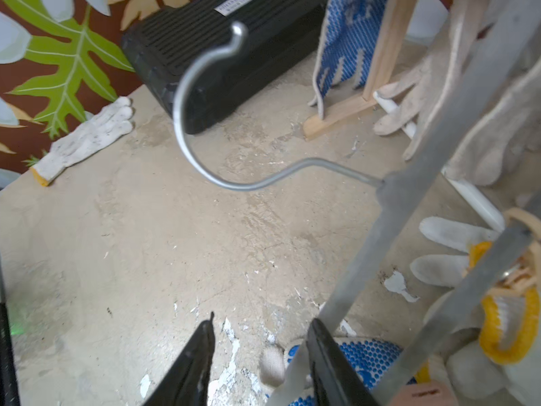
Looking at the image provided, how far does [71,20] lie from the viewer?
0.383m

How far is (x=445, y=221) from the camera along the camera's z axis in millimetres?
253

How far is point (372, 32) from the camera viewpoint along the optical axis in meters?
0.265

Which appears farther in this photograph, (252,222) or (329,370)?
(252,222)

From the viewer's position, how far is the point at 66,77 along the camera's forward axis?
41.8 centimetres

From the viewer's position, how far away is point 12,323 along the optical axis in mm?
281

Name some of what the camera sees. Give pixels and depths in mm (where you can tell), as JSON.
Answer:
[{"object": "dotted glove", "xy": [357, 354], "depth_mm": 195}, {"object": "metal hanger", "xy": [403, 204]}]

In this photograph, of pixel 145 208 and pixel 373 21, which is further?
pixel 145 208

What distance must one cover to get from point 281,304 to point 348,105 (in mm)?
269

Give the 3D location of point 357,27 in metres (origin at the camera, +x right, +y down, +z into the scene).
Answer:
(0.095, -0.178, 0.253)

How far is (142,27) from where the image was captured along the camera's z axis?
41.5 centimetres

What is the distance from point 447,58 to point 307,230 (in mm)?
187

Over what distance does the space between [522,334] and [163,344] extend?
0.963 feet

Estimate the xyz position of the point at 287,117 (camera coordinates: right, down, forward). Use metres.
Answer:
(0.026, -0.125, 0.359)

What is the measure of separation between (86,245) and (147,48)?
31.6cm

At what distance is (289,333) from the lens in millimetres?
230

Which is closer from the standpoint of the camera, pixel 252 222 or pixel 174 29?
pixel 252 222

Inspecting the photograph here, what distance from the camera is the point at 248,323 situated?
0.239 meters
